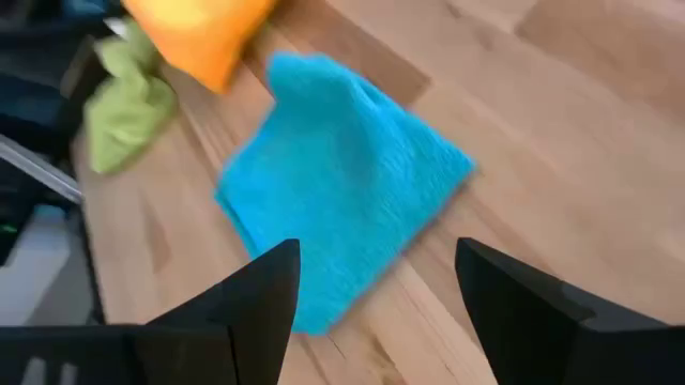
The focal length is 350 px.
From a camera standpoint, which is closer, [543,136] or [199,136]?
[543,136]

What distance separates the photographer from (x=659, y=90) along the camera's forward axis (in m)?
0.15

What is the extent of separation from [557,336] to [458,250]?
0.138 ft

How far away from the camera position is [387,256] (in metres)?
0.20

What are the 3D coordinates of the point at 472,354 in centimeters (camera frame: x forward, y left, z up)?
(17.4, -6.2, -8.1)

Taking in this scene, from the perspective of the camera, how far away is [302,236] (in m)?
0.24

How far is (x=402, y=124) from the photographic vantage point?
20.1cm

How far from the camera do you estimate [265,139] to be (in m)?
0.27

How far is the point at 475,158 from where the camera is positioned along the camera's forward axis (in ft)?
0.63

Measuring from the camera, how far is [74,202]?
1.639ft

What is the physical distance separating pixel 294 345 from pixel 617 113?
227 mm

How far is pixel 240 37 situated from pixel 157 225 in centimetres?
20.8

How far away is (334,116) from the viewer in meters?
0.23

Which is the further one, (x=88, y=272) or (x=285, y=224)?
(x=88, y=272)

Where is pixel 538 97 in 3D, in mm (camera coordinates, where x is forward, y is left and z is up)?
(180, -99, 50)

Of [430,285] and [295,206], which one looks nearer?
[430,285]

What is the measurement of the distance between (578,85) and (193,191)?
31.8 centimetres

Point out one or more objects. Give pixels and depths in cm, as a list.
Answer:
- teal towel (343,187): 22.7 cm
